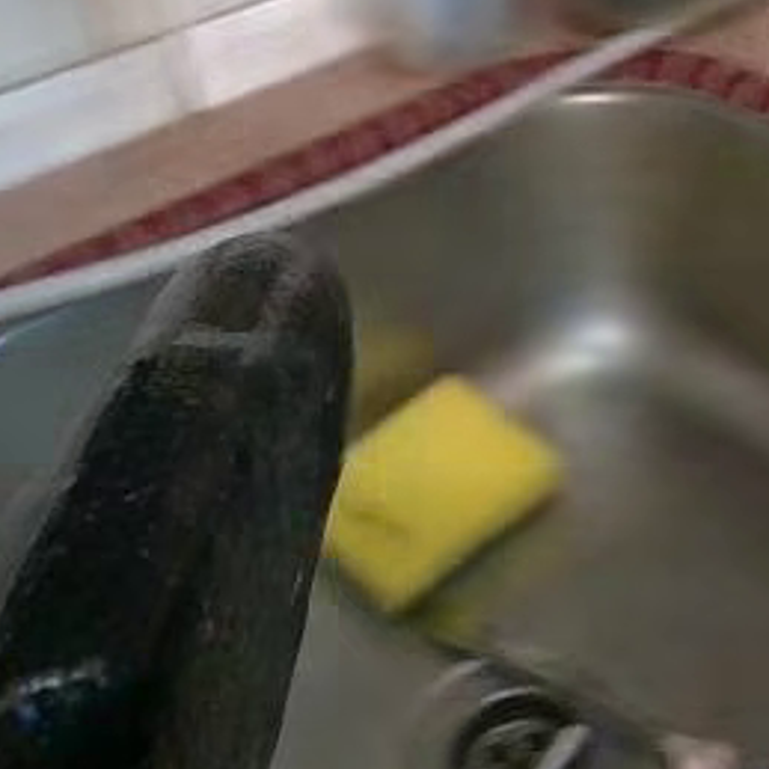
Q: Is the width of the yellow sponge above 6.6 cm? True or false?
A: true
